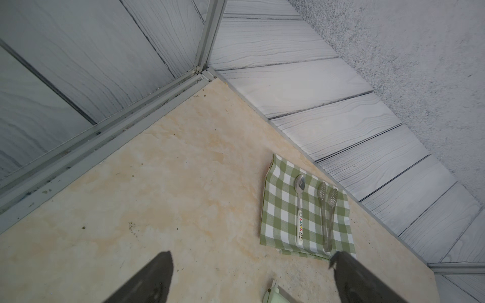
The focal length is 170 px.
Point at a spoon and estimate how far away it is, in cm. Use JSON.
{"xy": [300, 179], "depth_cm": 49.1}
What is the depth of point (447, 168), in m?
0.456
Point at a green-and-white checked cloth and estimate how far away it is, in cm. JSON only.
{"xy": [280, 200], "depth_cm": 43.5}
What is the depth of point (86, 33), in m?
0.231
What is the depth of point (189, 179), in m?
0.356
